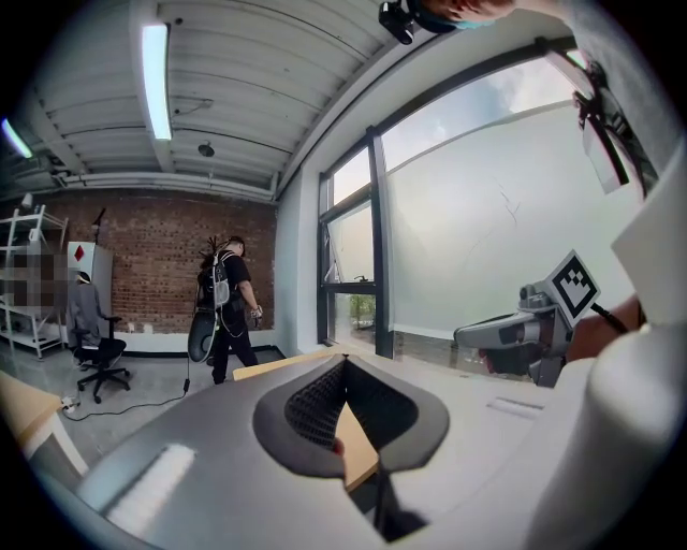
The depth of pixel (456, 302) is 827 mm.
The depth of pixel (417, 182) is 1036 mm.
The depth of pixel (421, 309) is 1008 mm.
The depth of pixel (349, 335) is 1747 mm.
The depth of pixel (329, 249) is 1965 mm.
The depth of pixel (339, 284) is 1630 mm.
